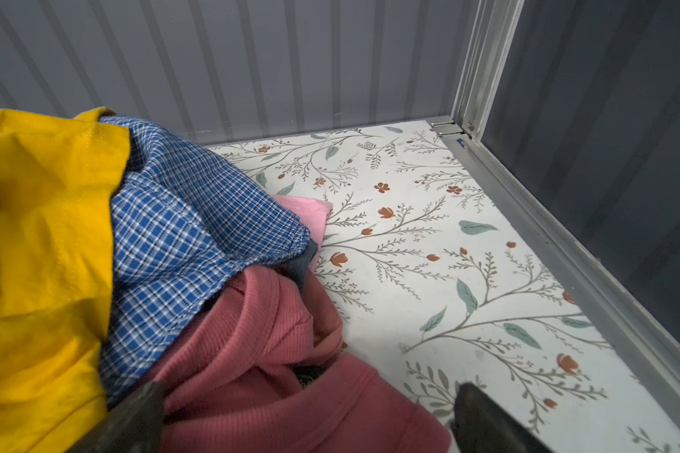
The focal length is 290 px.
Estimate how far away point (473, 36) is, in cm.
39.4
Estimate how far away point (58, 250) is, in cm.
12.8
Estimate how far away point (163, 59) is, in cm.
38.8
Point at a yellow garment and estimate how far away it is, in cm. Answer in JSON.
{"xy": [14, 178], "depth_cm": 14.5}
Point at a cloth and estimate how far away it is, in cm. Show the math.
Location: (198, 223)
Edges: (113, 261), (283, 261)
Span in the image = 283 - 113 = 170 px
Real span: about 8.8 cm
Distance = focal length * real span / span in the image = 290 * 8.8 / 170 = 15.0 cm
